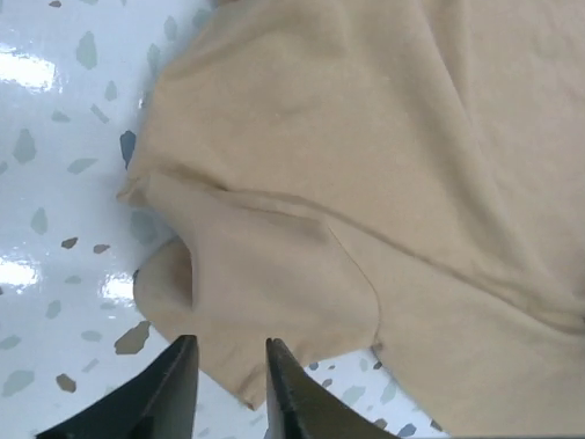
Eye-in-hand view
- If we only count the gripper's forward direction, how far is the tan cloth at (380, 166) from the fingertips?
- 0.167 meters
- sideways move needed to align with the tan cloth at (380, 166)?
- 0.092 meters to the right
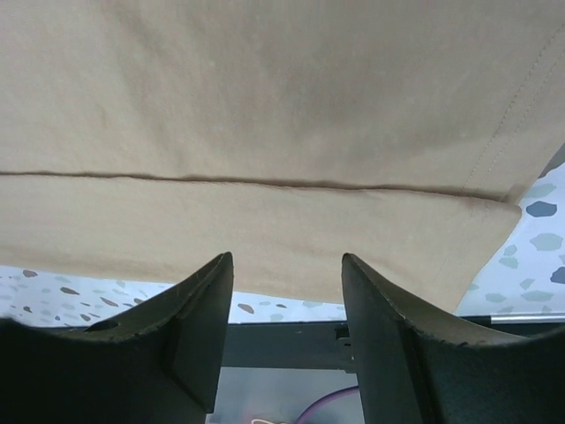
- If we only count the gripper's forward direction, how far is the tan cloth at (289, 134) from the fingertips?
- 0.058 meters
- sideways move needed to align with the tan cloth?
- 0.001 meters to the right
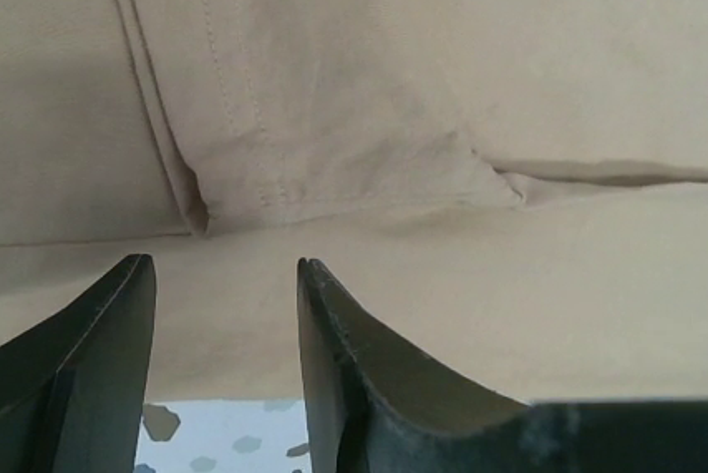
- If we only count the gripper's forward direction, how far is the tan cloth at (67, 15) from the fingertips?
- 0.040 meters
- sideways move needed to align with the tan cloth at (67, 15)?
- 0.035 meters to the left
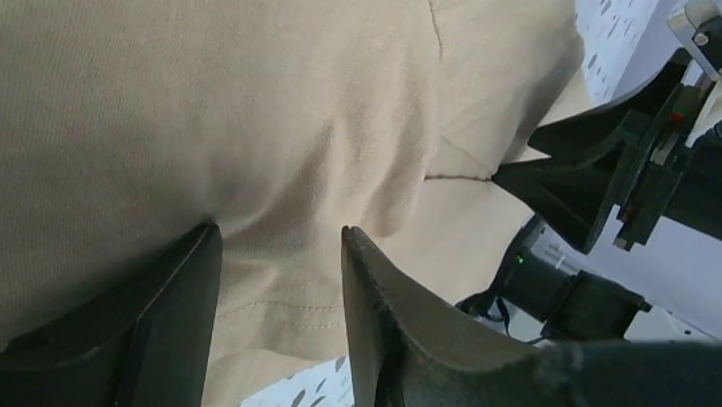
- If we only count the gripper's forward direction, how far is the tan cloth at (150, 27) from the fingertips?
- 0.005 meters
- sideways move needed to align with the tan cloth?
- 0.022 meters to the left
